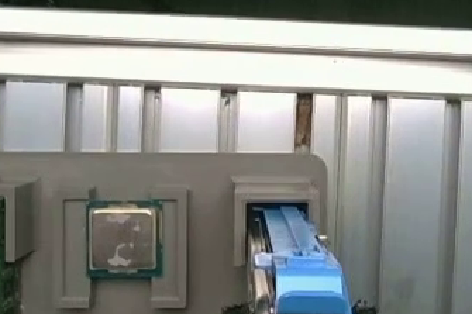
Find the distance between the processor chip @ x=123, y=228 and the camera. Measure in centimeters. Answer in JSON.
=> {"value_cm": 26.8}
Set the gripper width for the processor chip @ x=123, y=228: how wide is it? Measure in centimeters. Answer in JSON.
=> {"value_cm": 3.4}
